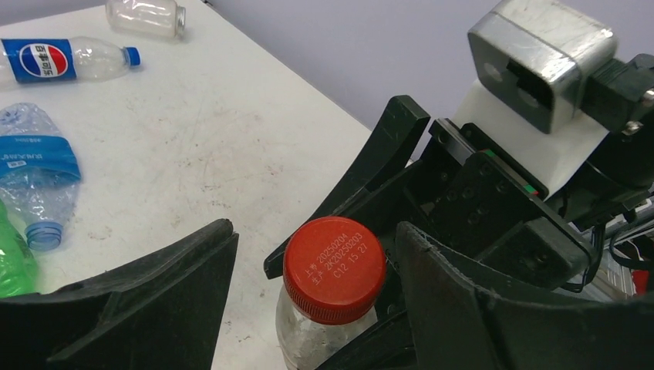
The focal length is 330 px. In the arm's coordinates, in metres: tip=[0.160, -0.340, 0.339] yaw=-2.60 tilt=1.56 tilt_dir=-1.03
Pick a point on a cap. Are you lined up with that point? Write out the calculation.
Cap: pixel (334, 268)
Going straight down, the gripper lands at: (286, 264)
Offset right in the image ≈ 0.002 m
Offset up in the image ≈ -0.027 m
Image right, in the arm's axes = (cos(yaw), sin(yaw)) = (cos(-2.60), sin(-2.60)) = (-0.857, -0.516)
Image up, in the arm's axes = (-sin(yaw), cos(yaw)) = (0.516, -0.857)
Move = offset right × image right + offset up × image up = 0.002 × (-0.857, -0.516) + (-0.027) × (0.516, -0.857) = (-0.016, 0.022) m
New position = tip + move = (0.160, -0.340) + (-0.016, 0.022) = (0.144, -0.318) m
Length of the move = √((-0.016)² + 0.022²) = 0.027 m
Lined up (within 0.02 m)? 0.027 ≥ 0.02, so no
